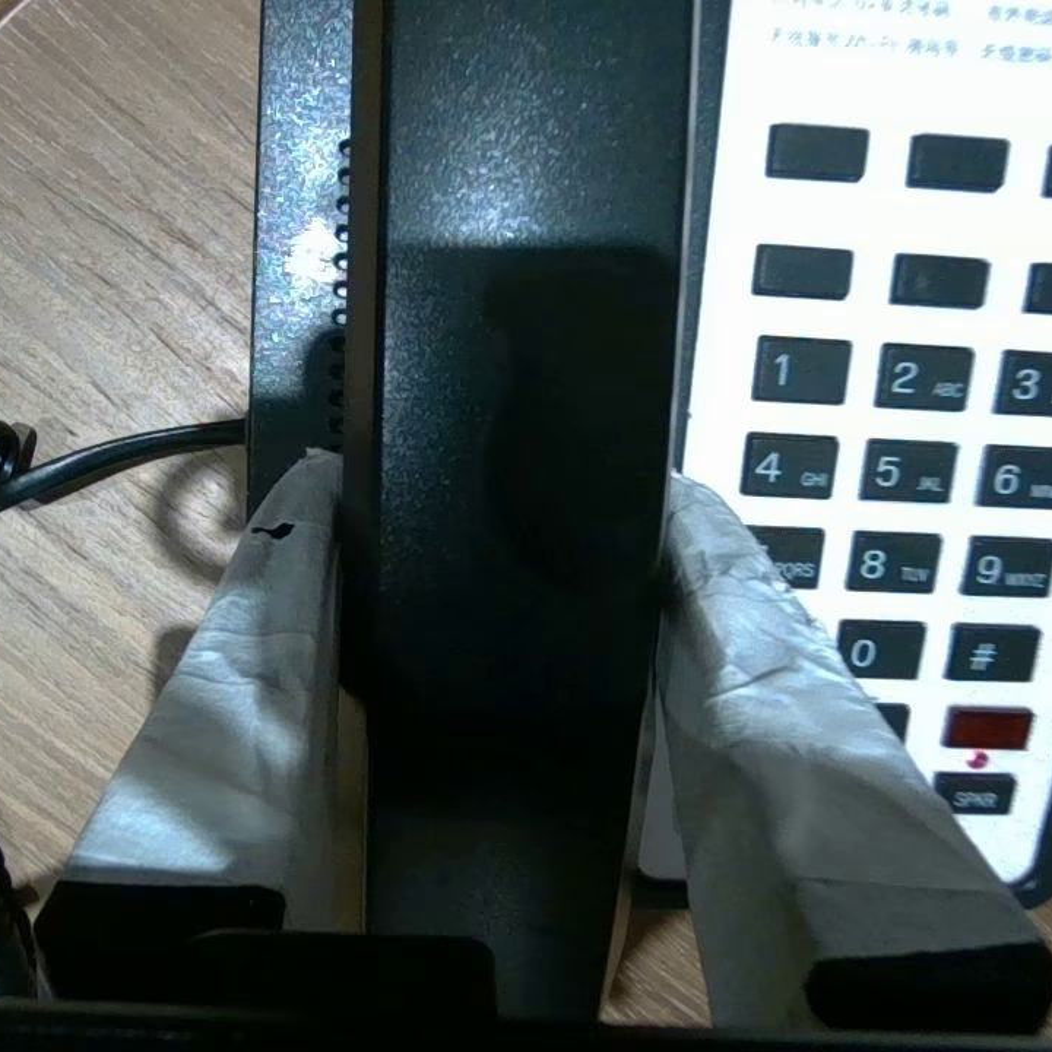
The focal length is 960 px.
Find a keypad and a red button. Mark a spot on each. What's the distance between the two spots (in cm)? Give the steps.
Keypad: pixel (801, 370), depth ~ 15.2 cm
Red button: pixel (982, 728), depth ~ 16.7 cm
Gap in the image plane ~ 7.2 cm
Depth gap = 16.7 - 15.2 = 1.5 cm
Total distance = sqrt(gap in the image plane**2 + depth gap**2) = sqrt(7.2**2 + 1.5**2) = 7.4 cm
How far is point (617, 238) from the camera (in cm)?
11.3
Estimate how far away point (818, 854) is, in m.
0.082
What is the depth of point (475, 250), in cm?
11.4
